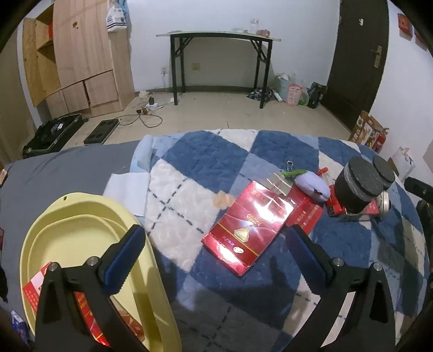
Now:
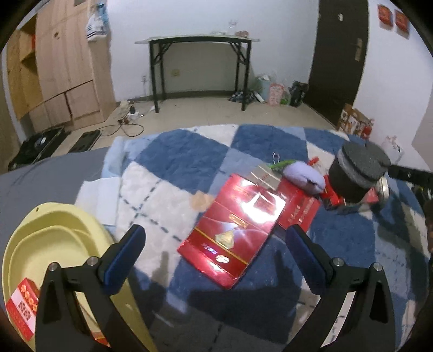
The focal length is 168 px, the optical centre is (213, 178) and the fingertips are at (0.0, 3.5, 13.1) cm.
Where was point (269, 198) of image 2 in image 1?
[280, 203]
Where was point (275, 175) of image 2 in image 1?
[287, 182]
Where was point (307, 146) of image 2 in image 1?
[319, 155]
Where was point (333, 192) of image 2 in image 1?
[336, 201]
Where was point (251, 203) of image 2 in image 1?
[265, 206]
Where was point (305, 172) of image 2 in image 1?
[313, 182]
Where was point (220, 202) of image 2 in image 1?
[239, 203]
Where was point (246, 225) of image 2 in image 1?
[259, 223]
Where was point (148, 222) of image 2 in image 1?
[175, 215]
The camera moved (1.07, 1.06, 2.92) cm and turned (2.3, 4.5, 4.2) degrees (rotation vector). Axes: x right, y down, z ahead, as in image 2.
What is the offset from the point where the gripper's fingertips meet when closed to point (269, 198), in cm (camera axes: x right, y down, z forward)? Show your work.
Match in image 1: (280, 203)
Lens distortion: small
Corrected for the turn = (280, 203) rotated by (-2.3, -4.5, -4.2) degrees = (267, 205)
Parallax in y = 205 - 198 = 7 px, too small to triangulate
Depth ≈ 13.6 cm
Right of the camera ≈ 4.8 cm
Down from the camera ≈ 1.7 cm
Offset = (right, down, depth) - fingertips = (4.8, 1.7, 13.6) - (0.0, 3.5, 13.1) = (4.8, -1.8, 0.5) cm
Is that point where the fingertips would close? maybe
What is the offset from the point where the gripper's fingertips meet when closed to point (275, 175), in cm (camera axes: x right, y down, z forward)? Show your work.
Match in image 1: (287, 182)
Lens distortion: too large to triangulate
Depth ≈ 18.1 cm
Right of the camera ≈ 7.0 cm
Down from the camera ≈ -0.3 cm
Offset = (right, down, depth) - fingertips = (7.0, -0.3, 18.1) - (0.0, 3.5, 13.1) = (7.0, -3.8, 5.0) cm
Is that point where the fingertips would close? no
